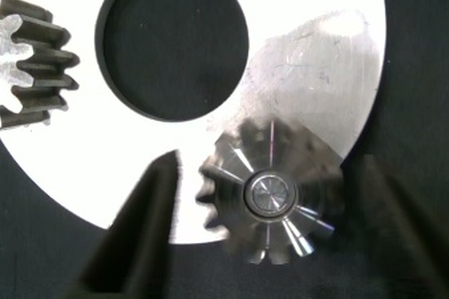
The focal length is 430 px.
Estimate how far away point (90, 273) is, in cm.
8.2
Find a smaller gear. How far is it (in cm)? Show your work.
Position in the image: (271, 172)
Edge pixels: (213, 155), (334, 230)
Size in pixels = sqrt((334 - 213)^2 + (230 - 155)^2) = 142 px
Physical size ≈ 3.8 cm
Distance = focal length * physical size / size in pixels = 430 * 3.8 / 142 = 11.5 cm
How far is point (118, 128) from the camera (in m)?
0.149
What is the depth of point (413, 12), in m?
0.143
